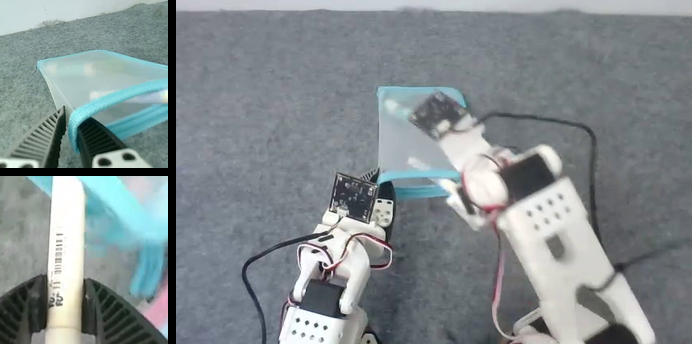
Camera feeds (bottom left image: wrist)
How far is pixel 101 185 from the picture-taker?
14.8cm

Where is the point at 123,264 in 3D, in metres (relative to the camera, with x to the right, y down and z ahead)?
(0.027, 0.003, 0.246)

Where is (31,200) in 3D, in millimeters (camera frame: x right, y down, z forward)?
(-35, -39, 231)

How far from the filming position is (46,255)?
24.1cm

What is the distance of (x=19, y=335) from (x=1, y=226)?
14.3 cm

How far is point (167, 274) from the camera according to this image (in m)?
0.249

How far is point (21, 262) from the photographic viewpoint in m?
0.241

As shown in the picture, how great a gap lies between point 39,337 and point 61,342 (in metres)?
0.131

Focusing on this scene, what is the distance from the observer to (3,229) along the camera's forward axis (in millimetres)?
234

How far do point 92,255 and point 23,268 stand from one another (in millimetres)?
47

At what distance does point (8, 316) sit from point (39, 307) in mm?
13

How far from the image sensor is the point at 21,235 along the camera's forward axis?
0.774ft

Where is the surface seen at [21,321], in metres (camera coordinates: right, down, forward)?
(-0.018, 0.018, 0.107)

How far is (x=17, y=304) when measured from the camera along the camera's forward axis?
0.115 m

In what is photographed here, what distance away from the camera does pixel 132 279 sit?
0.249 metres

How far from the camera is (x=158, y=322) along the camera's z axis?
9.61 inches
